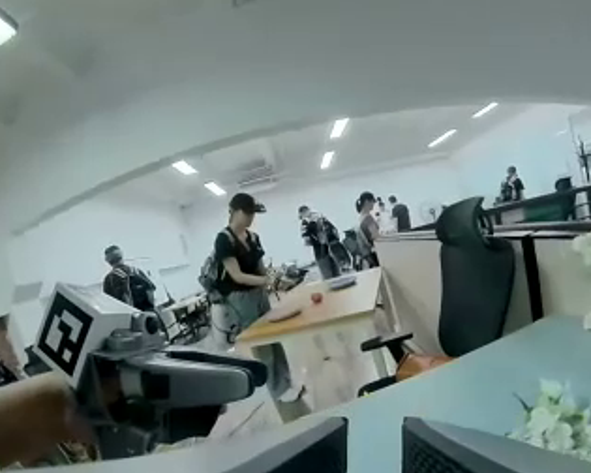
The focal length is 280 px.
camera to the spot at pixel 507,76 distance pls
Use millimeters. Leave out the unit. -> 2231
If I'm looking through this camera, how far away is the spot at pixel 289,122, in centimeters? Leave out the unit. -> 235.7
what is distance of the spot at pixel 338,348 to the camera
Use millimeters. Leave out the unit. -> 2740
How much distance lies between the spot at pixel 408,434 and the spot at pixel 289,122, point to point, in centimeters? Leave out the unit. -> 249.5
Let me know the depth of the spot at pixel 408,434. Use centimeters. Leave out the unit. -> 8.0
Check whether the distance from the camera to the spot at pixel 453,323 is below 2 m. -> yep
